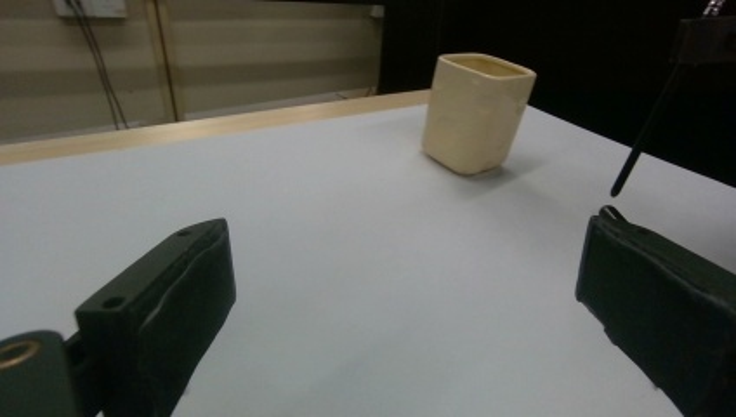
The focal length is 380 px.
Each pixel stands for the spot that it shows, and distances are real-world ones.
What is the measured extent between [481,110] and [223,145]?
0.268 metres

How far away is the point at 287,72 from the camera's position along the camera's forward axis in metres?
1.612

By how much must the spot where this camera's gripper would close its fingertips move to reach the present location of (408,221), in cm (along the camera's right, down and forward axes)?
(2.6, 0.3, 21.6)

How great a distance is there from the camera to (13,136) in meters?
1.147

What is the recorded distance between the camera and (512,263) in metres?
0.301

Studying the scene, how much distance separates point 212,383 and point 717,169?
93.7cm

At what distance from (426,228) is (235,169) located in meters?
0.191

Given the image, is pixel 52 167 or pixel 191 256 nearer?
pixel 191 256

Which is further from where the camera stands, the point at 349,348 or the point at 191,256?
the point at 349,348

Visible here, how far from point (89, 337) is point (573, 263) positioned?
33.1cm

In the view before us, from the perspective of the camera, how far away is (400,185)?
1.242ft

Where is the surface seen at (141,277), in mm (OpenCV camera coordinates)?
(-40, 12, 66)

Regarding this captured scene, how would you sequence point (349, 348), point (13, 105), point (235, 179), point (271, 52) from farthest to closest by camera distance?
point (271, 52) > point (13, 105) > point (235, 179) > point (349, 348)

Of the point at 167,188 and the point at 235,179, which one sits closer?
the point at 167,188

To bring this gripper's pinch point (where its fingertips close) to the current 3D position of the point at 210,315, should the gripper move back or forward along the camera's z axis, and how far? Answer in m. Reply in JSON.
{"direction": "back", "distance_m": 0.032}

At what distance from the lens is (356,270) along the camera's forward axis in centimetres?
27.3

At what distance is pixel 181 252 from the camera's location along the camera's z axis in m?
0.074

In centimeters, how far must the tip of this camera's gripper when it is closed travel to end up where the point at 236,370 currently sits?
14.3

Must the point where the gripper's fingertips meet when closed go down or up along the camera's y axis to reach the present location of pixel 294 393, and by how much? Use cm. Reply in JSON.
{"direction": "down", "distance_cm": 8.8}

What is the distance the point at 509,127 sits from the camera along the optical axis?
391mm

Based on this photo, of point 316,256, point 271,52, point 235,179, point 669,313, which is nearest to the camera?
point 669,313

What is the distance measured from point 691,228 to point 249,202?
0.434m

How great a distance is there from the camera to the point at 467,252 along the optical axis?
0.999 feet

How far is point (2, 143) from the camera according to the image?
1141 mm

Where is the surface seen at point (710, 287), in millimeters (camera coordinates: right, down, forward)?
(59, 13, 64)

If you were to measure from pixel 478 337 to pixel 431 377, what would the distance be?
0.045 meters

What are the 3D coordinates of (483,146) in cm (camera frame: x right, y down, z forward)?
(11.7, -6.4, 38.4)
